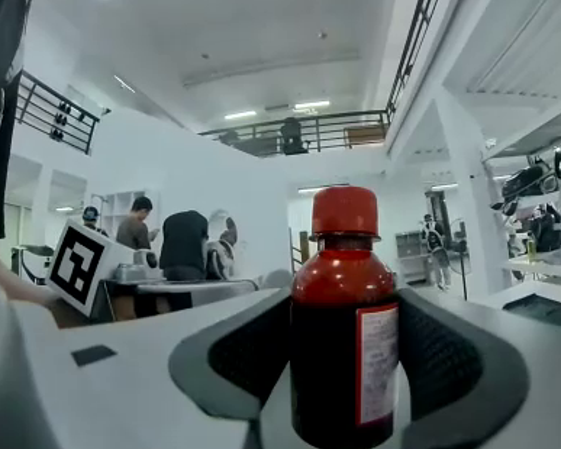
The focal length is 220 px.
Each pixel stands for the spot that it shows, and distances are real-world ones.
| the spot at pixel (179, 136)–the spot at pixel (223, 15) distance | 309 cm |
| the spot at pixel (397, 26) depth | 268 cm |
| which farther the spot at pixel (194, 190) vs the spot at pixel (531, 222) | the spot at pixel (194, 190) |
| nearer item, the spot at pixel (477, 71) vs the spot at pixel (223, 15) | the spot at pixel (477, 71) |
